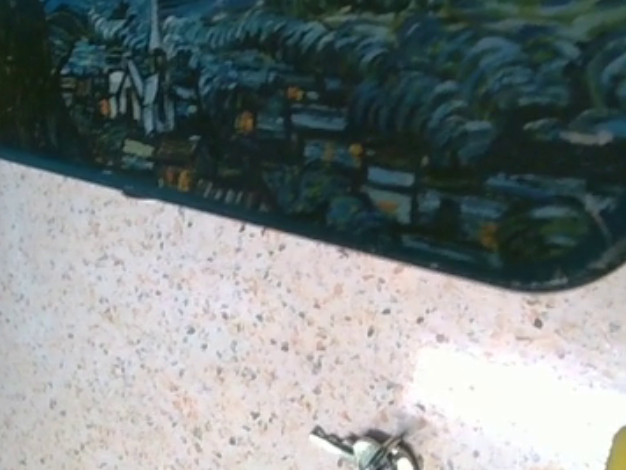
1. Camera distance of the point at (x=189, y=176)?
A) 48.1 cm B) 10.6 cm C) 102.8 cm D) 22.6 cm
B
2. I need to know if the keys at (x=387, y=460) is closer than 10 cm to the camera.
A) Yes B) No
B
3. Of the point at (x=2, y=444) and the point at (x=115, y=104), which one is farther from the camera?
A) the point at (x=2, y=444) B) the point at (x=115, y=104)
A
